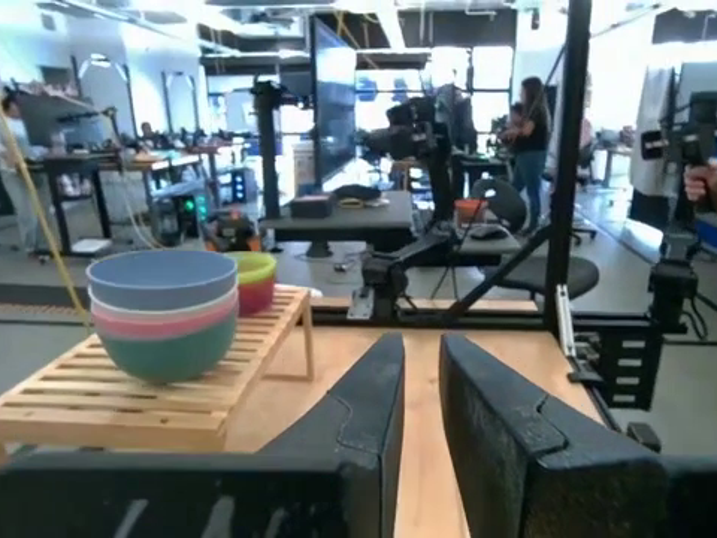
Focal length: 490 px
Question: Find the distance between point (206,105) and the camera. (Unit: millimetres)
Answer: 5794

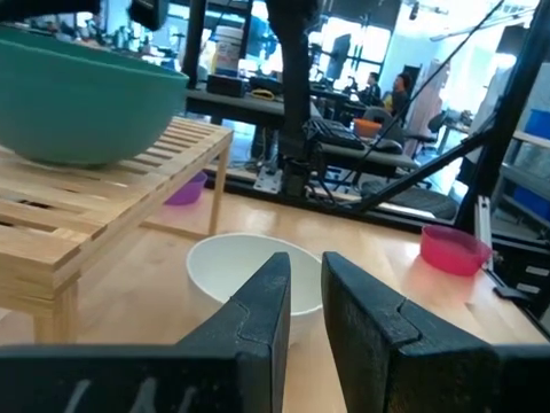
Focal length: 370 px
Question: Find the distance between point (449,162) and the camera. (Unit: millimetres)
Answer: 737

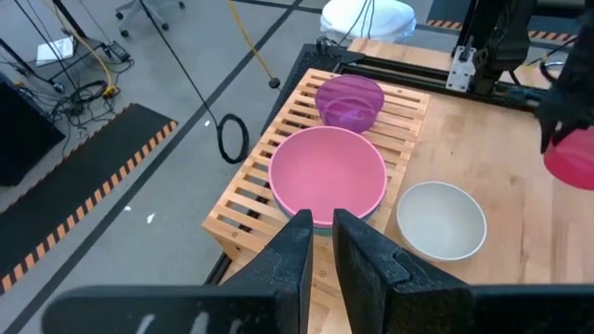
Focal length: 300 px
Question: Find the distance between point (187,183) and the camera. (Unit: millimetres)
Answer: 1780

